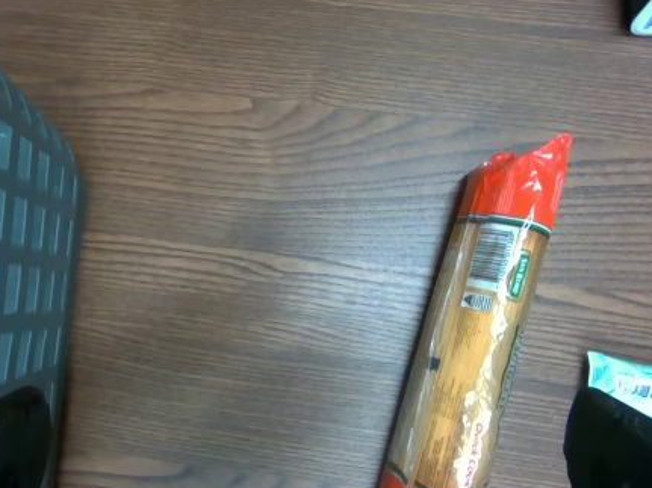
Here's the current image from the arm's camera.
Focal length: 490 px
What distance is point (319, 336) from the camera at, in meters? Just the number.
0.365

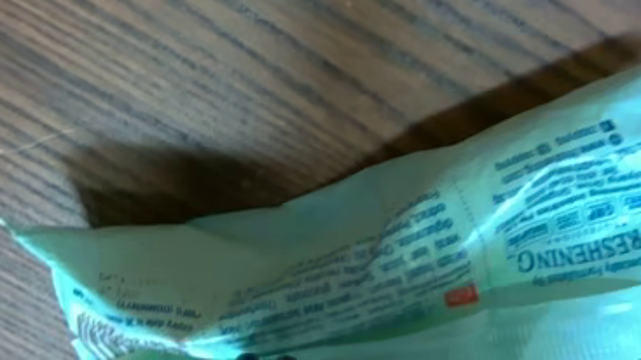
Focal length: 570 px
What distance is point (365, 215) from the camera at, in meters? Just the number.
0.106

